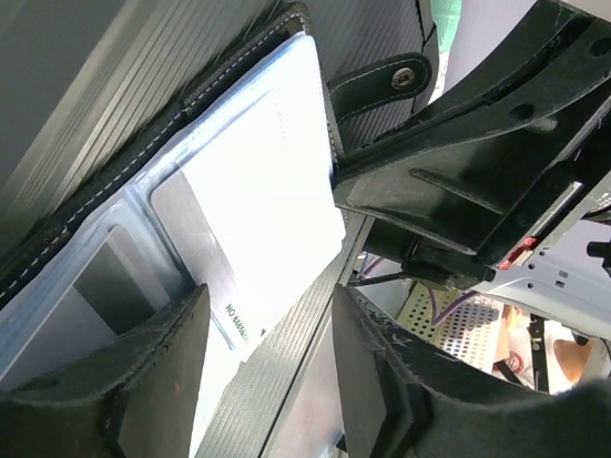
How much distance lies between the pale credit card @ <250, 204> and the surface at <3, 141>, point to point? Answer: 2.9 inches
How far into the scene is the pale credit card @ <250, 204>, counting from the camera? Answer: 5.9 inches
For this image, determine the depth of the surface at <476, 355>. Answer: 33.3 inches
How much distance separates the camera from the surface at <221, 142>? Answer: 5.1 inches
